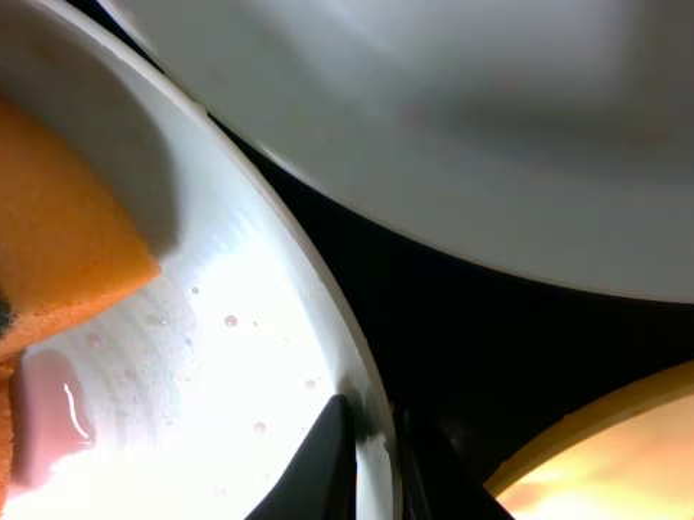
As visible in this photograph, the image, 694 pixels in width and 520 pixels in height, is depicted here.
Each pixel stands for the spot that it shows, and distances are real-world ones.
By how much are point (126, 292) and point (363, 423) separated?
0.052m

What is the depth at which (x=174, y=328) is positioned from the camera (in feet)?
0.317

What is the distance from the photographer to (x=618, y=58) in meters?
0.064

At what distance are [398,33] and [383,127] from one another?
0.043 feet

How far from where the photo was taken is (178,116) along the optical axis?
76 millimetres

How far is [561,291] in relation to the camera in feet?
0.267

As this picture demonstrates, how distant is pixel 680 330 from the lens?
0.081 metres

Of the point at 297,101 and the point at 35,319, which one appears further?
the point at 35,319

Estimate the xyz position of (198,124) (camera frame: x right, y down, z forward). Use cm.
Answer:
(-2.3, -2.1, 7.5)

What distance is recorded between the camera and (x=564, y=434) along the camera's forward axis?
81 mm

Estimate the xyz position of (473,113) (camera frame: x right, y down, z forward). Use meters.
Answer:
(0.019, -0.022, 0.068)

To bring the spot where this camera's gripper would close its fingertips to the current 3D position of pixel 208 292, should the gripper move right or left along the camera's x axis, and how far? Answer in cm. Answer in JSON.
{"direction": "left", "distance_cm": 2.9}

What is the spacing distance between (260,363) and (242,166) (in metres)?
0.040

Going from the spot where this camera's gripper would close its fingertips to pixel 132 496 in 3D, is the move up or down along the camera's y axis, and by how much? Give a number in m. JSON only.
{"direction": "down", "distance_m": 0.023}

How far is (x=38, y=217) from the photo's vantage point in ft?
0.280

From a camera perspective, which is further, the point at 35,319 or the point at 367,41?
the point at 35,319

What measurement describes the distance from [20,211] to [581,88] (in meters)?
0.095

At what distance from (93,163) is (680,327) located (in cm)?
10.9

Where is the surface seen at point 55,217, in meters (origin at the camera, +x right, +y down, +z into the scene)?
(-0.052, -0.008, 0.086)

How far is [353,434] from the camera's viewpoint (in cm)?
8.4

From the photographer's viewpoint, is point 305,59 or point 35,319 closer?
point 305,59

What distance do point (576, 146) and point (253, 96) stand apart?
0.047 metres

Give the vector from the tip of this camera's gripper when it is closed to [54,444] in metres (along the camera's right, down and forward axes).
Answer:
(-0.072, 0.009, 0.018)

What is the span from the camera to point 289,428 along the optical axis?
9.8 cm

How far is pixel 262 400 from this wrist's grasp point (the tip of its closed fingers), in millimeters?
21
